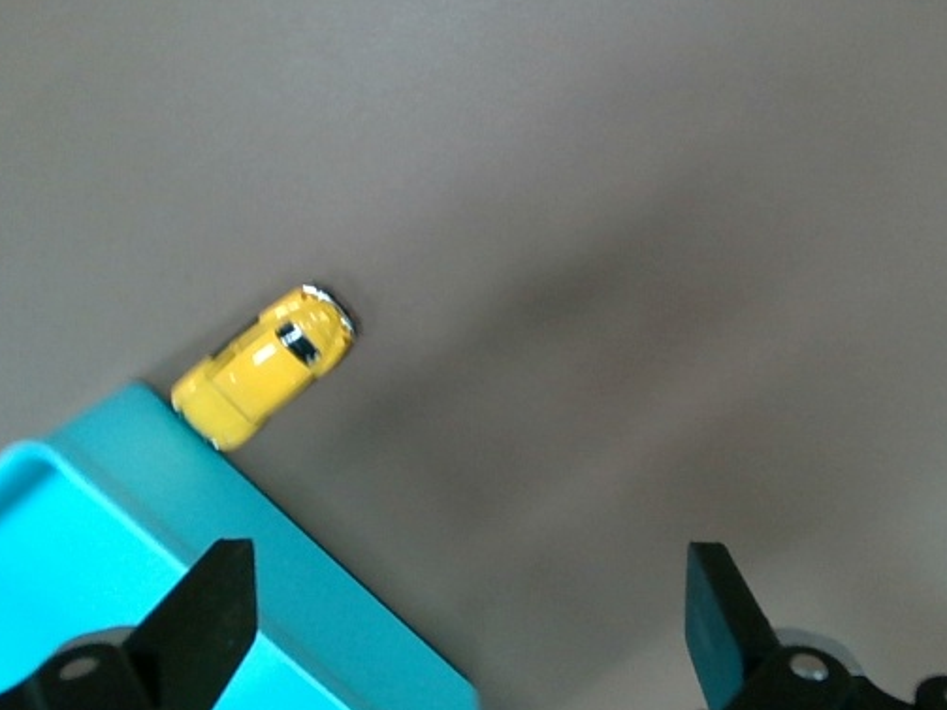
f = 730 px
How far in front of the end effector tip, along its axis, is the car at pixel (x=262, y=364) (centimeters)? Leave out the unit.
22.1
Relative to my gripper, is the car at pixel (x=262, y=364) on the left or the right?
left
